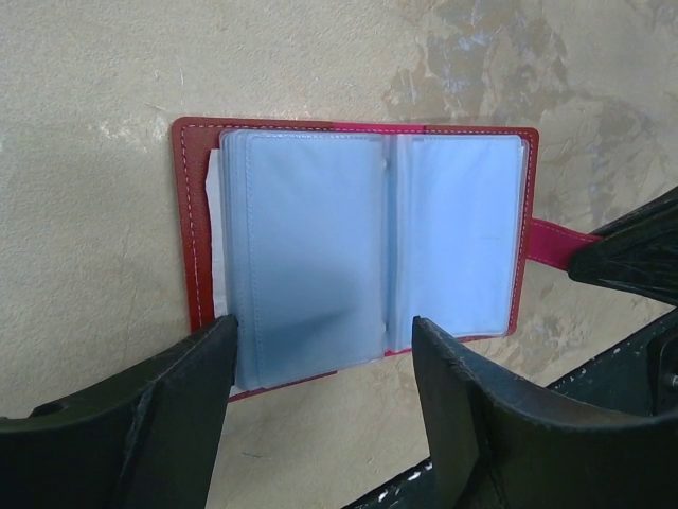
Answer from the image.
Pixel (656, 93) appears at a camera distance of 27.8 cm.
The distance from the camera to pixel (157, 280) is 13.9 cm.
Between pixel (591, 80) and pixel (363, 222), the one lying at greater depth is pixel (591, 80).
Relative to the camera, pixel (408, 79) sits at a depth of 17.6 cm.
